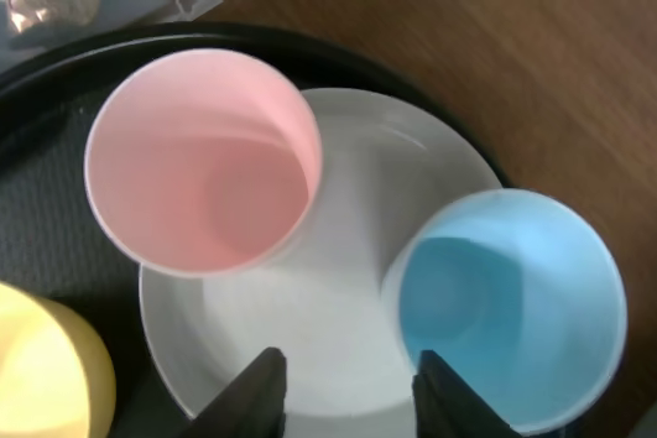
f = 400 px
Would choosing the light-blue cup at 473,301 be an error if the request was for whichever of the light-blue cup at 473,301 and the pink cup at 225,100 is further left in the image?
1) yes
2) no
1
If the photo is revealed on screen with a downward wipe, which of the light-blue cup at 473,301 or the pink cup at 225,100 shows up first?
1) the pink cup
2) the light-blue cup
1
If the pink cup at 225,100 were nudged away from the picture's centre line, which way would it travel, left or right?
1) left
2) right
1
